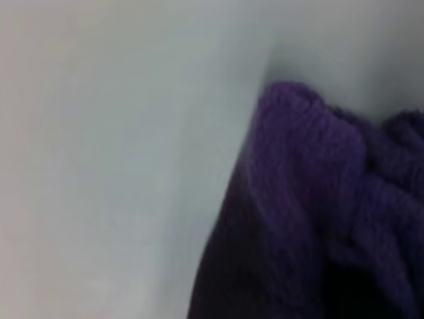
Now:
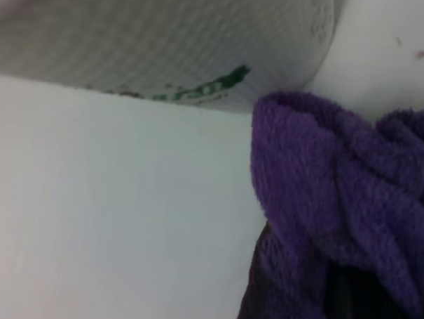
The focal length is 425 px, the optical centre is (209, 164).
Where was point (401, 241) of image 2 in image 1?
moved
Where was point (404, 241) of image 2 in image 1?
moved
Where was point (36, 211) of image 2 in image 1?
out of view
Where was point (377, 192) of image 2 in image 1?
moved
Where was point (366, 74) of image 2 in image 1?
out of view
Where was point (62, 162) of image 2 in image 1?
out of view
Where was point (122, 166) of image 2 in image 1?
out of view
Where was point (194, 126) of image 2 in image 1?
out of view
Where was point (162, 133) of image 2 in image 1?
out of view
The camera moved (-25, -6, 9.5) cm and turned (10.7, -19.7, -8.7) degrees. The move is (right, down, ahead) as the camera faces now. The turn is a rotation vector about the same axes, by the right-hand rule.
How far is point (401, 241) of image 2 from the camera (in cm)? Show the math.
Same point in image 1: it moved, so can't triangulate
Depth: about 9.7 cm
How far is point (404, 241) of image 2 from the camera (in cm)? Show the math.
Same point in image 1: it moved, so can't triangulate
Depth: about 9.7 cm
